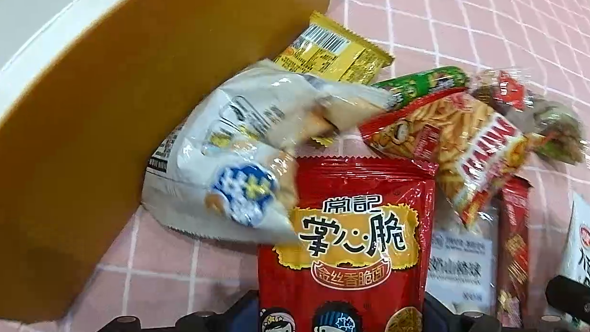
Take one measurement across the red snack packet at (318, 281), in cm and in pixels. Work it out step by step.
Real size ≈ 6.5 cm
Endpoints: (258, 279), (424, 285)
Size in pixels = √((424 - 258)² + (285 - 279)²) = 166 px
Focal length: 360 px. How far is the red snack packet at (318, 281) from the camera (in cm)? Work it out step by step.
Distance = focal length · real size / size in pixels = 360 · 6.5 / 166 = 14.1 cm
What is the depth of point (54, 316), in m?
0.127
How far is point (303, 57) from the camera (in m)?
0.199
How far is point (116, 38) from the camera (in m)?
0.074
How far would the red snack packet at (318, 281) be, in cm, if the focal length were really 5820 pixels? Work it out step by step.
Distance = focal length · real size / size in pixels = 5820 · 6.5 / 166 = 227.9 cm
